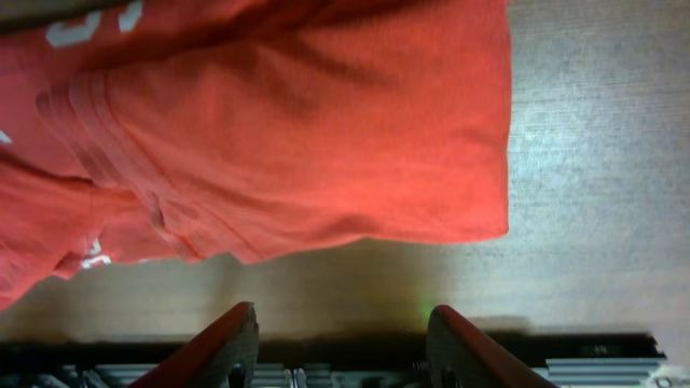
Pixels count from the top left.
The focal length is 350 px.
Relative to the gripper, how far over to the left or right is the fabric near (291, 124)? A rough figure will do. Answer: left by 2 centimeters
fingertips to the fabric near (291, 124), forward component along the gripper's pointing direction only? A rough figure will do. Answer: 7 centimeters
